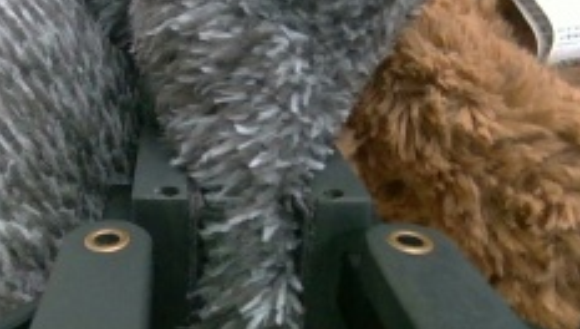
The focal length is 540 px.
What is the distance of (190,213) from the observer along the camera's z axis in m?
0.08

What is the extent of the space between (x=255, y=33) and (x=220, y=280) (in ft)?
0.13

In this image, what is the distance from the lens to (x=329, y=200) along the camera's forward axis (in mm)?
85

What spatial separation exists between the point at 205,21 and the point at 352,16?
0.083ft

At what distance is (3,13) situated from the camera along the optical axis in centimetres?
9.5

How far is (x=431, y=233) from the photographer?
84 millimetres

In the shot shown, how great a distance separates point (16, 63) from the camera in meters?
0.10

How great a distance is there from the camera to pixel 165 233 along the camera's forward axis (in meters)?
0.08

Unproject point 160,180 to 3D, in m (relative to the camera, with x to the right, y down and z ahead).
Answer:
(-0.021, 0.003, 0.085)

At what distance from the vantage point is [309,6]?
3.66 inches

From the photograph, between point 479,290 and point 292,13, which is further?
point 292,13

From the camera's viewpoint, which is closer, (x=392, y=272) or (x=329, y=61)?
(x=392, y=272)

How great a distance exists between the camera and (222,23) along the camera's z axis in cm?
8.9

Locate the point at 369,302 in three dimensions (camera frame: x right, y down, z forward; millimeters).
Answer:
(11, 19, 78)

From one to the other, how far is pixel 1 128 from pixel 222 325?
0.180 ft

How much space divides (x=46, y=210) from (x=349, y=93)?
0.198ft

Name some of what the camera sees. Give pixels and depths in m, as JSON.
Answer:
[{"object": "grey garment", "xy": [252, 120], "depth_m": 0.088}]
